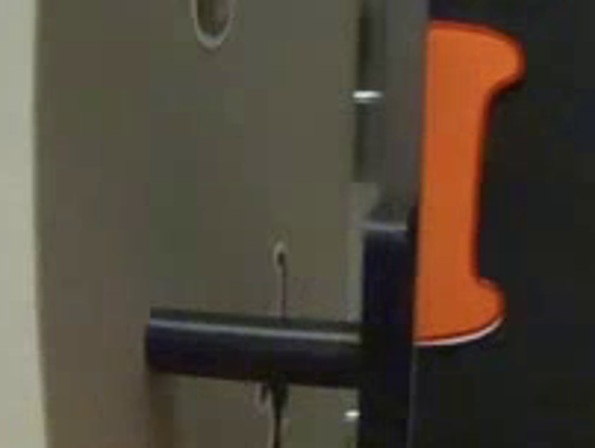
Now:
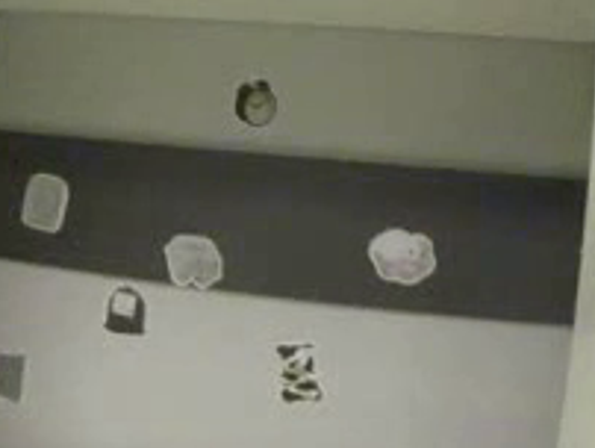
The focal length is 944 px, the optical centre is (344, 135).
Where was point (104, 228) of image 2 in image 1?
out of view
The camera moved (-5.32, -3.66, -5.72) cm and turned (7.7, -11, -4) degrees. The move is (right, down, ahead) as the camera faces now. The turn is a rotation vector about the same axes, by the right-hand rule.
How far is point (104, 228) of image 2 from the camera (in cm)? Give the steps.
Match in image 1: out of view, so can't triangulate
Estimated depth ≈ 80.8 cm
